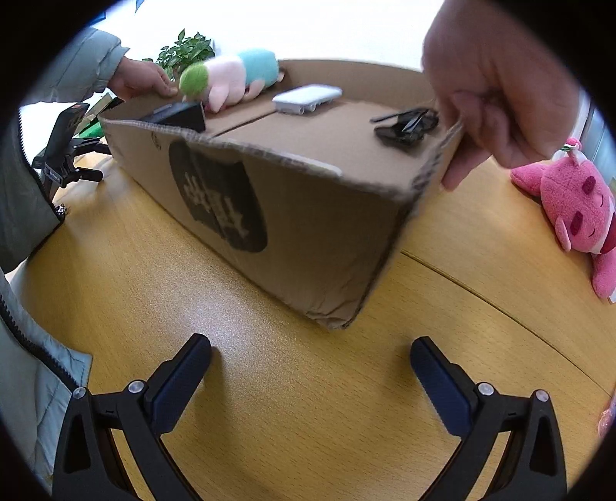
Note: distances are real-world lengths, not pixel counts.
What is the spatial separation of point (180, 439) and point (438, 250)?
0.200 metres

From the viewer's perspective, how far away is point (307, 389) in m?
0.104

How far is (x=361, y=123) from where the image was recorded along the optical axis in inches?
10.30

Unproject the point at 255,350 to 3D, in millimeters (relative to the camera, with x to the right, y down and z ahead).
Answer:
(-27, 46, 116)

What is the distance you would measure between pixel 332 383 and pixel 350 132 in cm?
25.7

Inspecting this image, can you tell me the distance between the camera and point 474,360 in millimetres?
107

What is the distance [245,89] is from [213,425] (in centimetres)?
44.4

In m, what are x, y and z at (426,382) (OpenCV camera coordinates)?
(0.053, 0.053, 0.085)

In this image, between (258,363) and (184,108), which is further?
(184,108)

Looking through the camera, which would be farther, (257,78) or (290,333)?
(257,78)

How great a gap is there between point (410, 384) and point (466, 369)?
1.52 inches

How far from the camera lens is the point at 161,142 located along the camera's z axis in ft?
0.297

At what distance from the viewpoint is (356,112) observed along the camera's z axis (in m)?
0.288

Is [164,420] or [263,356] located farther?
[263,356]

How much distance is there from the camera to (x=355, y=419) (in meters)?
0.092

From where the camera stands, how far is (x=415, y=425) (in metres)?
0.091

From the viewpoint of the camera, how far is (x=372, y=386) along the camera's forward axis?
10.4cm
